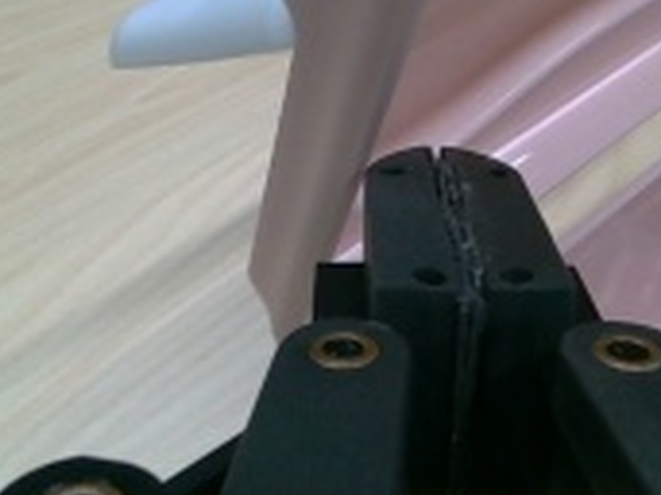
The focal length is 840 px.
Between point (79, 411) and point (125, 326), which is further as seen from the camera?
point (125, 326)

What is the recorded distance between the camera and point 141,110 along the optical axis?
0.40 meters

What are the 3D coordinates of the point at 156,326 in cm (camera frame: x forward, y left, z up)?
(32.7, 6.6, -3.0)

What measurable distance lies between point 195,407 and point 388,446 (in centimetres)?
25.3

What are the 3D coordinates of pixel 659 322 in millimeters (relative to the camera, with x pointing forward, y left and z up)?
(326, -128, -29)

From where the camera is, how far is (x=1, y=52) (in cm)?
42.5

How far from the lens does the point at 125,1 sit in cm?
45.5

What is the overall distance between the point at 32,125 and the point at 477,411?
352 millimetres

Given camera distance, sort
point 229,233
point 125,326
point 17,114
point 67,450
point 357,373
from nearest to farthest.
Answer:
point 357,373 → point 67,450 → point 125,326 → point 229,233 → point 17,114

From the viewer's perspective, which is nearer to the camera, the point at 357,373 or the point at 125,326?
the point at 357,373

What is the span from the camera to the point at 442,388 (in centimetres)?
8.4

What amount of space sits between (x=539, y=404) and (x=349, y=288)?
0.02 m

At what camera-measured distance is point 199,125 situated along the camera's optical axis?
1.297 ft

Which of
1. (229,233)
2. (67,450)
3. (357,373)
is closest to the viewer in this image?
(357,373)

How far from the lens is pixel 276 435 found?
0.06m

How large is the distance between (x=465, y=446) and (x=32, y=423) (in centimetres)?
24.9

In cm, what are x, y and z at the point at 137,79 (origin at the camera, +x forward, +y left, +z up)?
(41.5, 9.5, 8.4)

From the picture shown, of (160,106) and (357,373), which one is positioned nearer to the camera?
(357,373)

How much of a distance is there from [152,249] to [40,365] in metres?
0.06

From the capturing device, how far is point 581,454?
0.07 meters

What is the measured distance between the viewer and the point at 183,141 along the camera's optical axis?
38.9 cm

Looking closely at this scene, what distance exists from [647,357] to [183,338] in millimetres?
265

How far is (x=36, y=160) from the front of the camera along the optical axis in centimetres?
38.0
